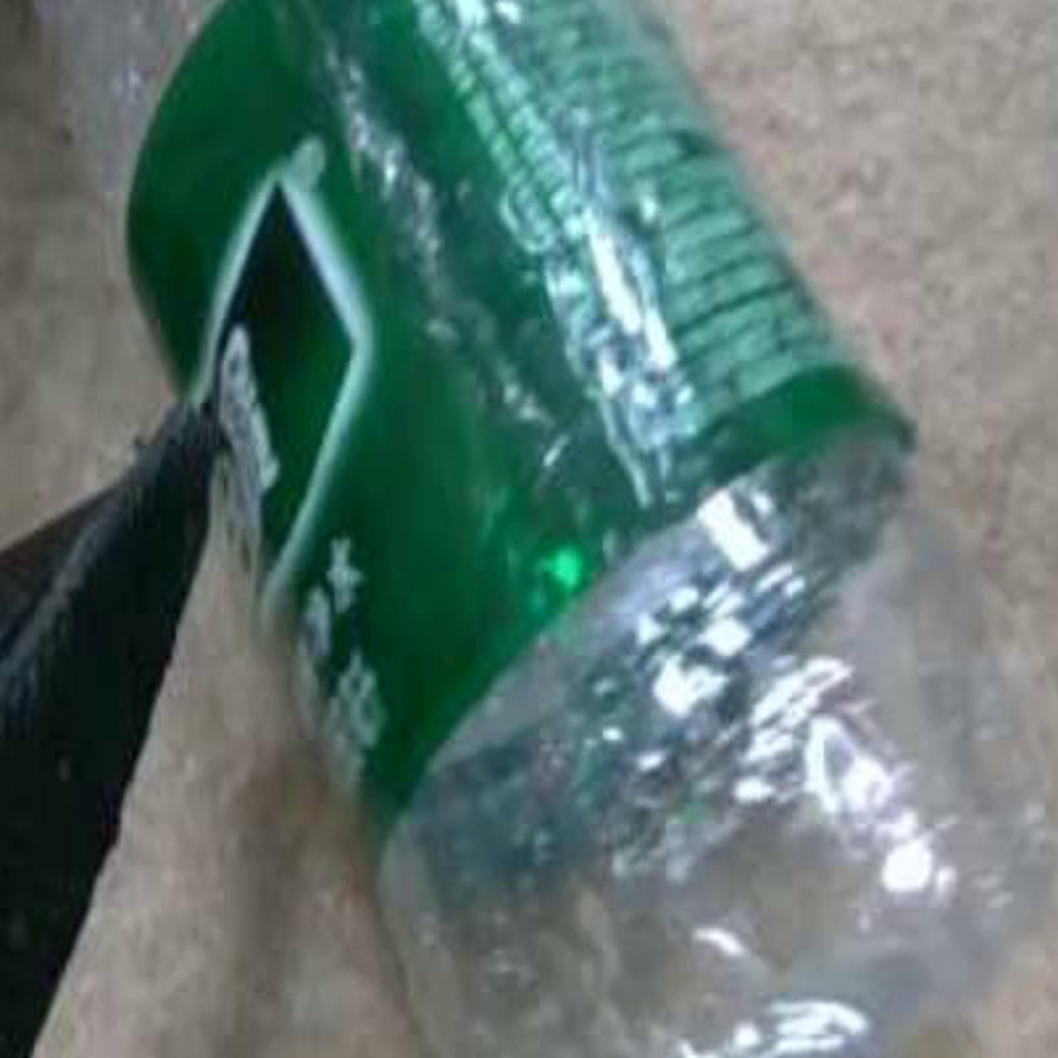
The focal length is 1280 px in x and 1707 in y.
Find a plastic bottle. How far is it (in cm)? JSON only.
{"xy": [609, 577], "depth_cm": 11.2}
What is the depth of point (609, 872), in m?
0.12
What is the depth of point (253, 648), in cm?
17.1
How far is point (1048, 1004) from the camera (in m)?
0.17
